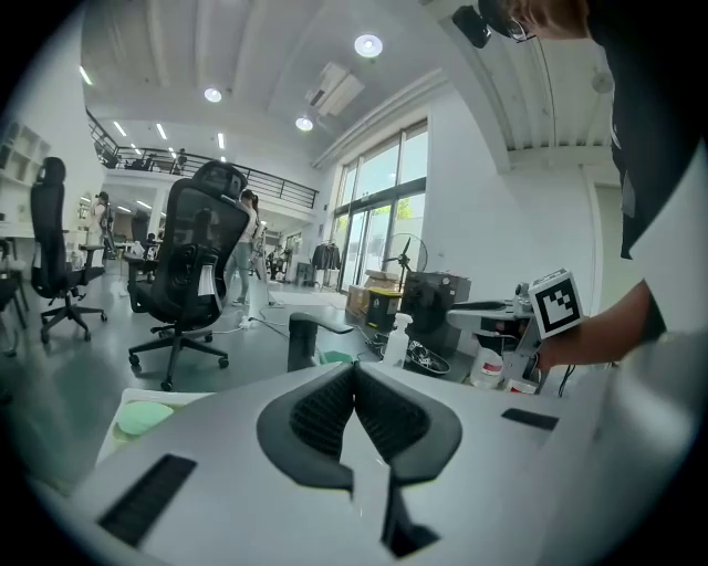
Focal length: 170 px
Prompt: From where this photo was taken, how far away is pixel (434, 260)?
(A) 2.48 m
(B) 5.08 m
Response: A

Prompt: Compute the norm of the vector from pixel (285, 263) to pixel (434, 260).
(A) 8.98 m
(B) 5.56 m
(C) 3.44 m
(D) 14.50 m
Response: B

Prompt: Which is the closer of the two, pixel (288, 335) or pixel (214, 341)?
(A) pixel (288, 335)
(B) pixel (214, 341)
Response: B

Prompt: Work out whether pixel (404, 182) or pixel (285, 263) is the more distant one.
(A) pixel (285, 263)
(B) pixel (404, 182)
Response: A

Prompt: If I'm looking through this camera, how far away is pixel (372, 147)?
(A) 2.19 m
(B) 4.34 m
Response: B

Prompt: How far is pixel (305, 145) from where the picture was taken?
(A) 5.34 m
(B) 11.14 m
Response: A

